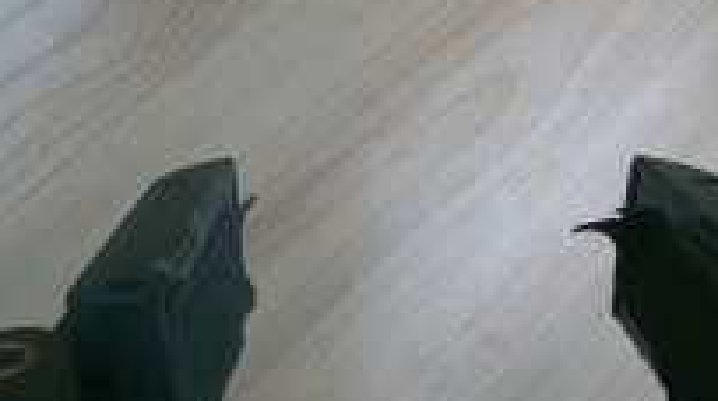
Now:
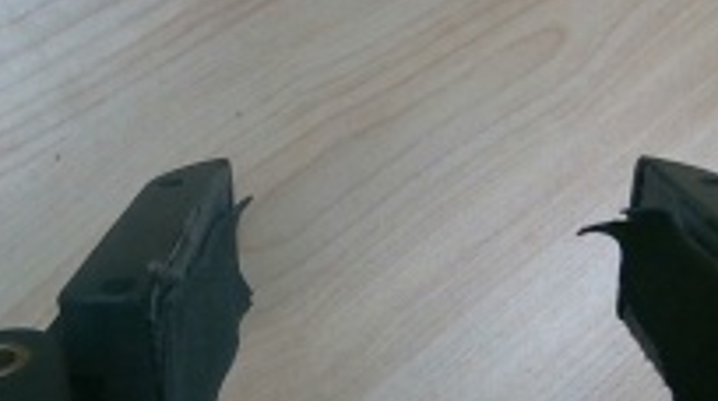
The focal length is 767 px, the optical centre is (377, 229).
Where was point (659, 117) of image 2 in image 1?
hidden
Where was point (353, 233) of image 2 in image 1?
[282, 368]
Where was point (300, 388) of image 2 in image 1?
out of view
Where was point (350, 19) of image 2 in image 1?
[247, 105]
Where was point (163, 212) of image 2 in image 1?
on the gripper
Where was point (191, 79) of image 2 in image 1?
[61, 214]
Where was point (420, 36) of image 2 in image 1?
[337, 113]
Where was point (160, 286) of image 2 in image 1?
on the gripper
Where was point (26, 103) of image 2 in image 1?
out of view
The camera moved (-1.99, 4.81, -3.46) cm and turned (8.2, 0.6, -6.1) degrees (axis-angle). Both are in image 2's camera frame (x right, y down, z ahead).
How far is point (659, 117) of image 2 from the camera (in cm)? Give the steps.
Match in image 1: hidden, so can't triangulate
Depth by eye ≈ 21.1 cm
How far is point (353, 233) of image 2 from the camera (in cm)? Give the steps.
Match in image 1: (282, 368)
Lens distortion: small
Corrected for the turn = (282, 368) rotated by (-8.2, -0.6, 6.1) degrees = (249, 473)
Parallax in y = 473 − 233 = 240 px
Pixels from centre = 473 − 229 = 244 px
Depth = (focal length × move down − pixels from centre × move ahead) ÷ parallax = (767 × 4.81 − 244 × (-3.46)) ÷ 240 = (3689.27 − (-844.24)) ÷ 240 = 4533.51 ÷ 240 = 18.9 cm
